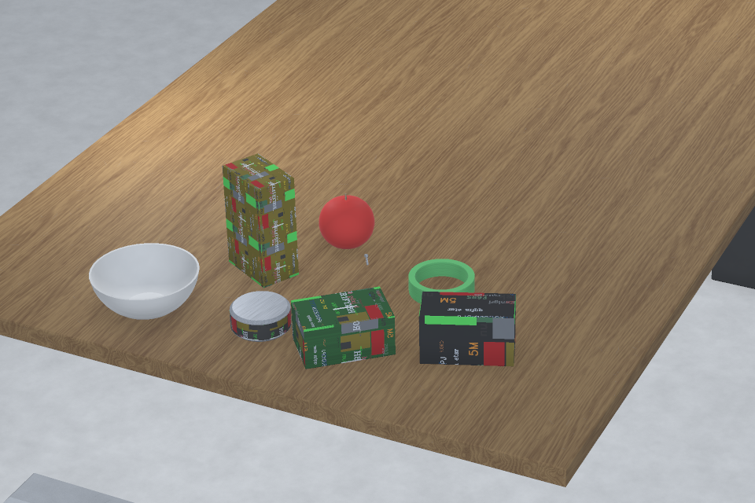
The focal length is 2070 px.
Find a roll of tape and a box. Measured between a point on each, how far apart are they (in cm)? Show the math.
Roll of tape: pixel (440, 270), depth ≈ 299.7 cm
Box: pixel (467, 328), depth ≈ 277.1 cm
Difference across the image ≈ 8.1 cm
Depth difference = 299.7 - 277.1 = 22.6 cm
Distance = sqrt(difference across the image^2 + depth difference^2) = sqrt(8.1^2 + 22.6^2) = 24.0 cm
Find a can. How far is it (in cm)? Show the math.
Location: (260, 316)
Edge pixels: (230, 316), (290, 316)
Size in the image = 290 - 230 = 60 px
True size ≈ 8.3 cm
Distance from the camera = focal length * true size / size in the image = 2070 * 8.3 / 60 = 286.4 cm
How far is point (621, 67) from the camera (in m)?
3.581
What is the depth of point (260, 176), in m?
2.937
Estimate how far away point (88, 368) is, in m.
4.003
